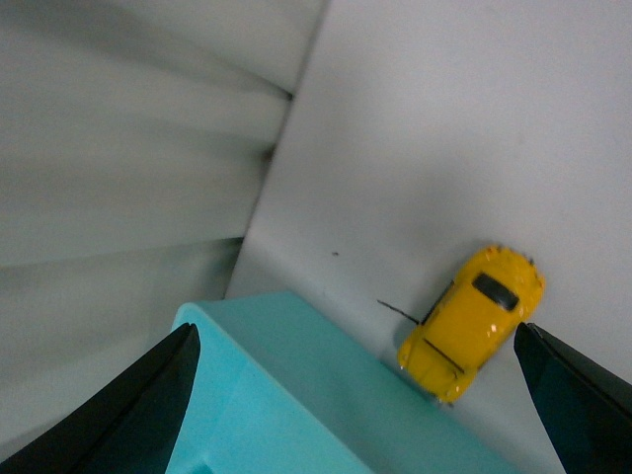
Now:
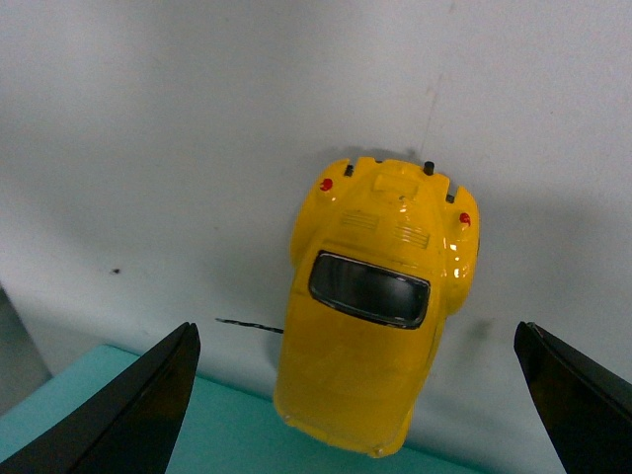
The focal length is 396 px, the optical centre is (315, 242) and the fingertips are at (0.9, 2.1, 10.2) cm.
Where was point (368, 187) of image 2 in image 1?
[506, 258]
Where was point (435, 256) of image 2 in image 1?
[525, 292]
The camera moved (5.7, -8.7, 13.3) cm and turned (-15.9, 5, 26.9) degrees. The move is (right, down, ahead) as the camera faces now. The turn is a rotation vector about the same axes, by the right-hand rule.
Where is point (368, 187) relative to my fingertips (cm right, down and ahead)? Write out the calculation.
In image 1: (506, 258)
Lens distortion: small
Corrected for the turn = (506, 258) rotated by (15.9, -5, -26.9) degrees = (436, 68)
Shift in y = 68 - 187 = -119 px
Pixels from centre = 68 - 242 = -174 px
Depth = (focal length * move down - pixels from centre * move ahead) / shift = (396 * (-8.7) - (-174) * 13.3) / (-119) = (-3445.2 - (-2314.2)) / (-119) = -1131 / (-119) = 9.5 cm
Right of the camera = (x - centre x) * depth / focal length = (368 - 315) * 9.5 / 396 = 1.3 cm
Down from the camera = (y - centre y) * depth / focal length = (187 - 242) * 9.5 / 396 = -1.3 cm
From the fingertips = (right, down, depth) - fingertips = (1.3, -1.3, 9.5) - (0.9, 2.1, 10.2) = (0.4, -3.4, -0.7) cm
Between the fingers? no
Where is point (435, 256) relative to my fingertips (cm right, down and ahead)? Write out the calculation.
In image 1: (525, 292)
Lens distortion: small
Corrected for the turn = (525, 292) rotated by (15.9, -5, -26.9) degrees = (465, 93)
Shift in y = 93 - 256 = -163 px
Pixels from centre = 93 - 242 = -149 px
Depth = (focal length * move down - pixels from centre * move ahead) / shift = (396 * (-8.7) - (-149) * 13.3) / (-163) = (-3445.2 - (-1981.7)) / (-163) = -1463.5 / (-163) = 9.0 cm
Right of the camera = (x - centre x) * depth / focal length = (435 - 315) * 9.0 / 396 = 2.7 cm
Down from the camera = (y - centre y) * depth / focal length = (256 - 242) * 9.0 / 396 = 0.3 cm
From the fingertips = (right, down, depth) - fingertips = (2.7, 0.3, 9.0) - (0.9, 2.1, 10.2) = (1.8, -1.8, -1.2) cm
Between the fingers? no
